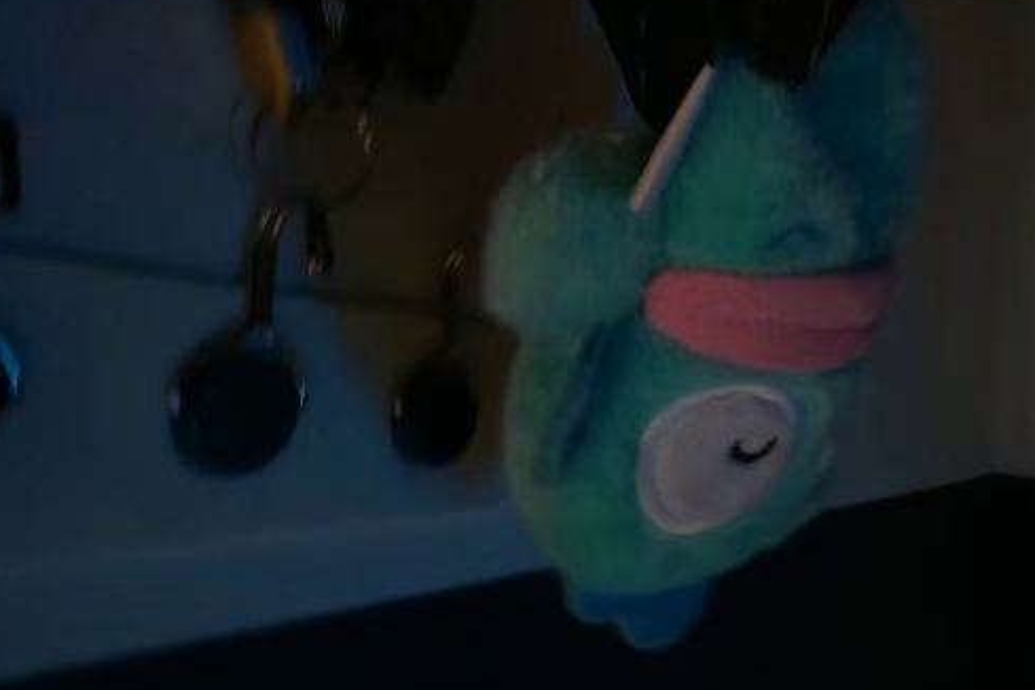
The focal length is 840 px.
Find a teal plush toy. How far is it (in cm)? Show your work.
Pixel: (693, 324)
Endpoints: (485, 262), (868, 344)
Apparent size = √((868 − 485)² + (344 − 262)²) = 392 px
Actual size ≈ 5.3 cm
Depth = focal length × actual size / apparent size = 840 × 5.3 / 392 = 11.4 cm
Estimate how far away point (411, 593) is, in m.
0.18
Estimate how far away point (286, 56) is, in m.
0.15
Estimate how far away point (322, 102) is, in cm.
16.0
